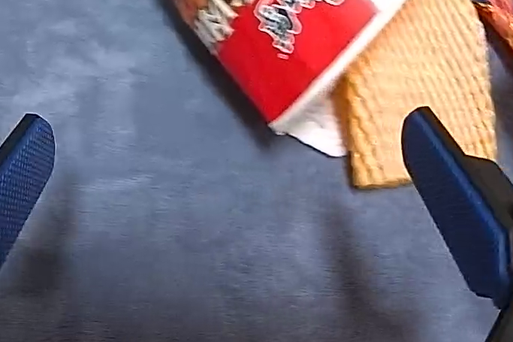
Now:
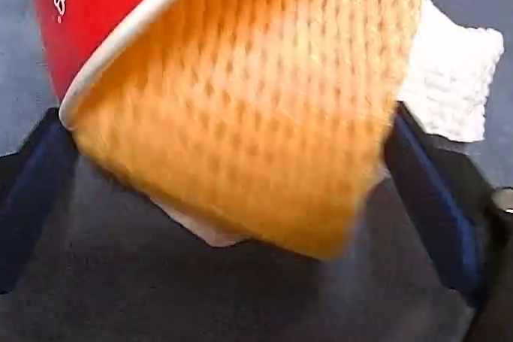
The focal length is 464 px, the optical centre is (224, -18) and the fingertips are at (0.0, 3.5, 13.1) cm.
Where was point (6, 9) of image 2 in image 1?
[158, 26]
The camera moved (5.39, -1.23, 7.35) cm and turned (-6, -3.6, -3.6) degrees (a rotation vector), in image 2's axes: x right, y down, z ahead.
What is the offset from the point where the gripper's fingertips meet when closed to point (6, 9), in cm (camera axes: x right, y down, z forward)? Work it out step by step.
In image 1: (158, 26)
Lens distortion: too large to triangulate
Depth ≈ 14.1 cm
Right of the camera ≈ -7.2 cm
Down from the camera ≈ 0.9 cm
From the fingertips = (right, down, depth) - fingertips = (-7.2, 0.9, 14.1) - (0.0, 3.5, 13.1) = (-7.2, -2.6, 1.0) cm
Is that point where the fingertips would close? no
